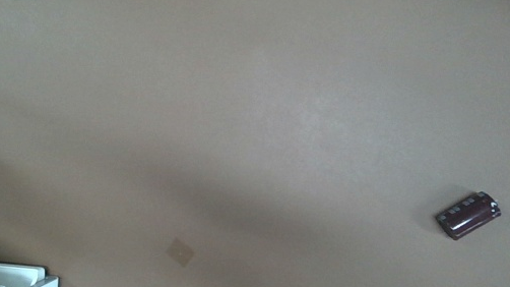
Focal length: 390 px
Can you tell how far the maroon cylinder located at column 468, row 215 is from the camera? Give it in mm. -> I'd say 396 mm.
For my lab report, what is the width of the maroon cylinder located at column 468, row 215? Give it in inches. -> roughly 1.3 in
